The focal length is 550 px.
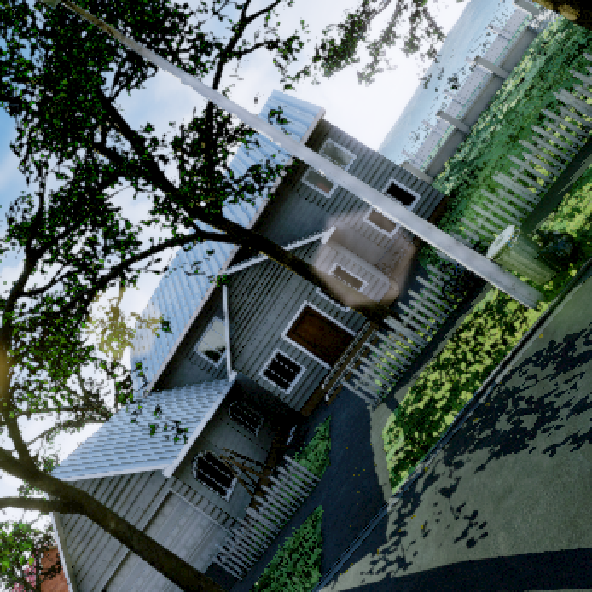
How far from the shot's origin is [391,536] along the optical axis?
351 inches

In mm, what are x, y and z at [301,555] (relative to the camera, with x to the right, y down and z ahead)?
(34, 5636, 11976)

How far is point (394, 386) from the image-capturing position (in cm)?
1375

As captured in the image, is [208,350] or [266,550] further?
[208,350]

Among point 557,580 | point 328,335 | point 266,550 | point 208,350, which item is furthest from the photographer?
point 208,350

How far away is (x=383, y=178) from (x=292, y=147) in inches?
544

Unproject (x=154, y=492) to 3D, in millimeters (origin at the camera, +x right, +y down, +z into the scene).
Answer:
(-4669, 6373, 17262)

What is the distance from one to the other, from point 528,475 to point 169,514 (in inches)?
541

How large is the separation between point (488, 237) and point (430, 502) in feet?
21.4

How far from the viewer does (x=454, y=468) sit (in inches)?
334

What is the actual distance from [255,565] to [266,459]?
21.4 feet

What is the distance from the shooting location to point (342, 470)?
13277mm

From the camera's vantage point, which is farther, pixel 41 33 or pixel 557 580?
pixel 41 33

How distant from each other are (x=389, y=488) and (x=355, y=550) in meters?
1.23

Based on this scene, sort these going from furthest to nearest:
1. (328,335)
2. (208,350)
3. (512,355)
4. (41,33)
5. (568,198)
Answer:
(208,350) > (328,335) > (568,198) > (41,33) > (512,355)

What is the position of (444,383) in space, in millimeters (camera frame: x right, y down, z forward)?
(2728, 1655, 10823)

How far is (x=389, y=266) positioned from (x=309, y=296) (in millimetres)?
4094

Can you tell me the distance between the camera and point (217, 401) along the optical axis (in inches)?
865

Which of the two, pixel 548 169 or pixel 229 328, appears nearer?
pixel 548 169

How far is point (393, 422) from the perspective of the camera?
12.1 m

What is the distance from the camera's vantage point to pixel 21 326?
45.9ft

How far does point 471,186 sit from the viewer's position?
20.6 metres

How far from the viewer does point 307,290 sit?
20611 mm
